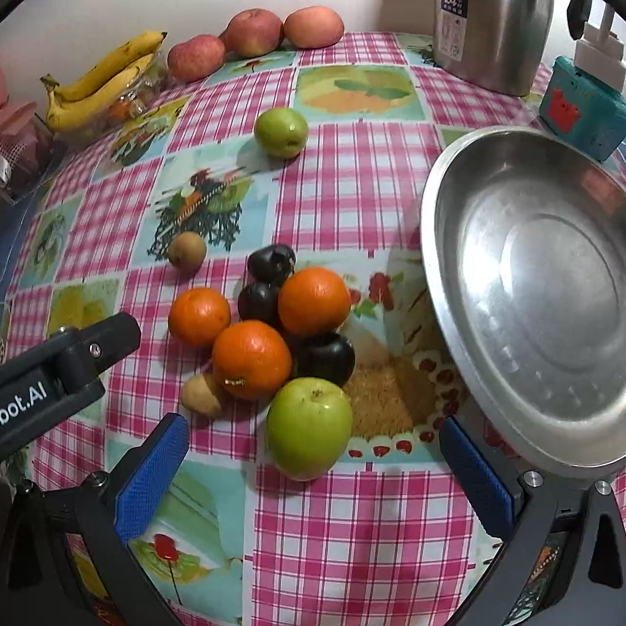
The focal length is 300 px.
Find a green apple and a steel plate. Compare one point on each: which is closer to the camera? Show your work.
Green apple: at (309, 420), depth ≈ 11.4 cm
Steel plate: at (550, 285), depth ≈ 14.4 cm
Depths: 11.4 < 14.4
Answer: green apple
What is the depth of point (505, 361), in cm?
14.0
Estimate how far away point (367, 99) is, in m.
0.198
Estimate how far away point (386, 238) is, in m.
0.168
